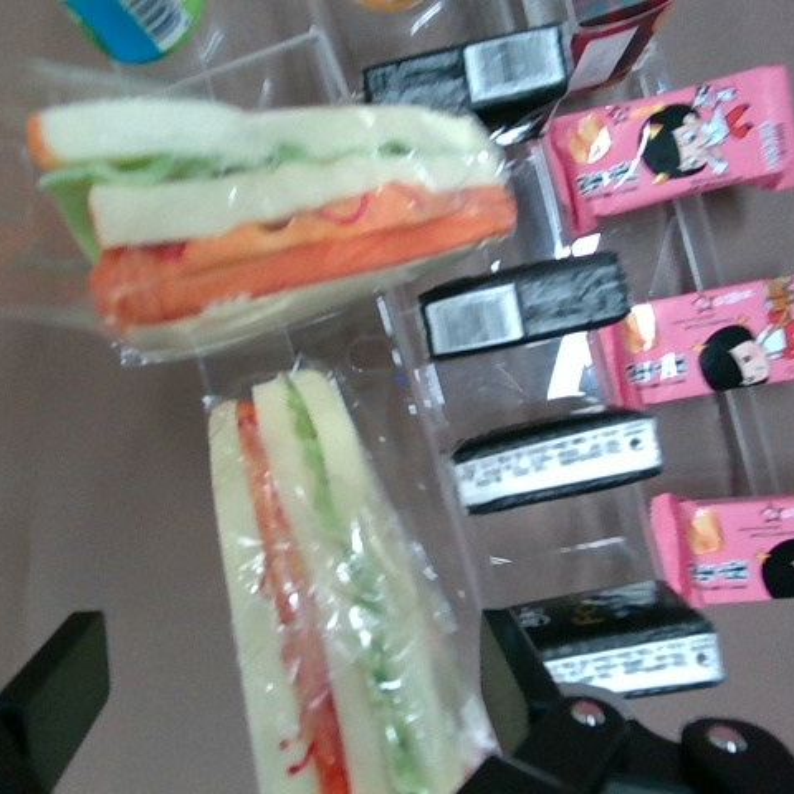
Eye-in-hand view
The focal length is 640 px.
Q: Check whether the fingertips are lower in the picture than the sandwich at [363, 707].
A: No.
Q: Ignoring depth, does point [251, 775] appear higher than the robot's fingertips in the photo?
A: No.
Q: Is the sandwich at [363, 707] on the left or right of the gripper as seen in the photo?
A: That's right.
